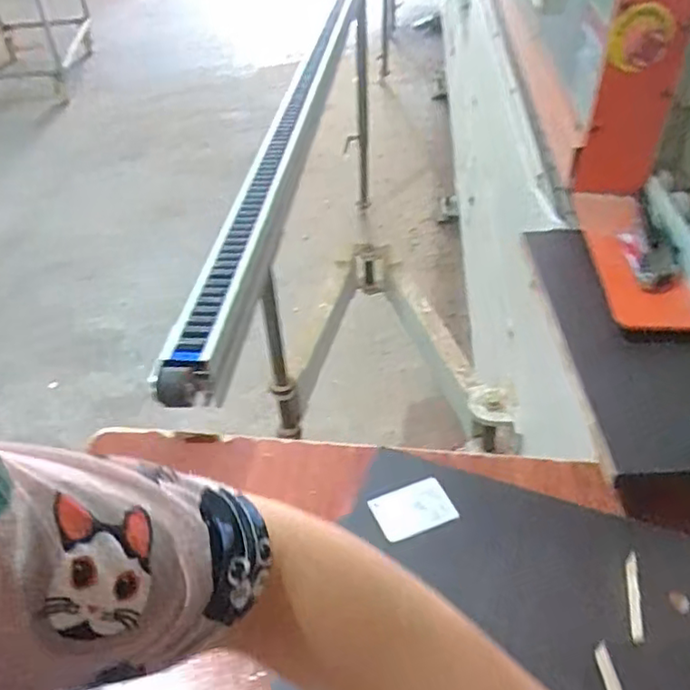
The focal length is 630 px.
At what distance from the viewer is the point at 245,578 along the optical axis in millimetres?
240

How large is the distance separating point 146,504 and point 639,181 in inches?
29.18

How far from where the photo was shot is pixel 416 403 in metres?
1.782

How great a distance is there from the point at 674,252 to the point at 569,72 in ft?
1.136

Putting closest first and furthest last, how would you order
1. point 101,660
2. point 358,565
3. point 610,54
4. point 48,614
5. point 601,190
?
point 48,614 < point 101,660 < point 358,565 < point 610,54 < point 601,190

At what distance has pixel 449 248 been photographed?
2545mm

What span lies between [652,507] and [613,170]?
0.424 meters

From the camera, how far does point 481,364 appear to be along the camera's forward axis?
140.0 cm

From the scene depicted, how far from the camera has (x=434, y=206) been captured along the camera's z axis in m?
2.706

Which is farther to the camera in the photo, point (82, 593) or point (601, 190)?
point (601, 190)

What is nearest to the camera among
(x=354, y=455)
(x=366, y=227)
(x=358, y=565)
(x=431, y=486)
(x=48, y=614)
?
(x=48, y=614)

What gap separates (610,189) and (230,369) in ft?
1.645

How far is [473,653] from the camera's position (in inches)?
10.78

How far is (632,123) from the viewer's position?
0.732 meters

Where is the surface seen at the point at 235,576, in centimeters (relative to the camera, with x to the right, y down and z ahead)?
(-4.2, 8.9, 23.6)

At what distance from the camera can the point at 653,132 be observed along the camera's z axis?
742 millimetres

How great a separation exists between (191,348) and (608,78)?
0.525 m

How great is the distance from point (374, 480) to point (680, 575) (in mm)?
223

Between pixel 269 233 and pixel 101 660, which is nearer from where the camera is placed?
pixel 101 660

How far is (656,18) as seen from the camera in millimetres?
663

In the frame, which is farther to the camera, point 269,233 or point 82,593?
point 269,233

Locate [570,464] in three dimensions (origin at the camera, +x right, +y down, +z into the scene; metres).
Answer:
(0.205, 0.110, 0.565)

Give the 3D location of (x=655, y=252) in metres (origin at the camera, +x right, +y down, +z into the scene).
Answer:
(0.307, -0.089, 0.637)
